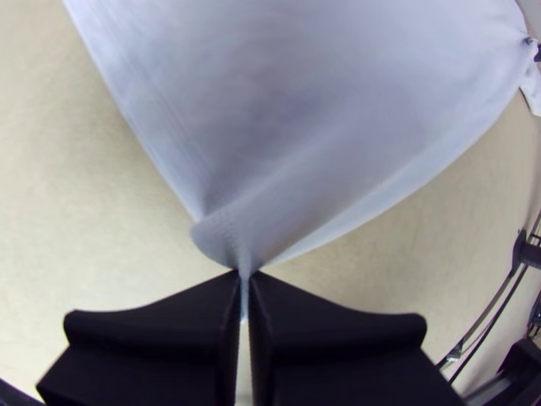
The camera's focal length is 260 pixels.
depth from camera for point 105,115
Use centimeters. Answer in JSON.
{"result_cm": 10.7}

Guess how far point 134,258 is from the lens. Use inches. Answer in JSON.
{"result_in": 4.7}

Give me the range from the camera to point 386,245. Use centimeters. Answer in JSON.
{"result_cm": 15.6}

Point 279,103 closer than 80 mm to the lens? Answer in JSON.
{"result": false}

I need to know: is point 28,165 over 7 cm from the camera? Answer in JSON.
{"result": true}

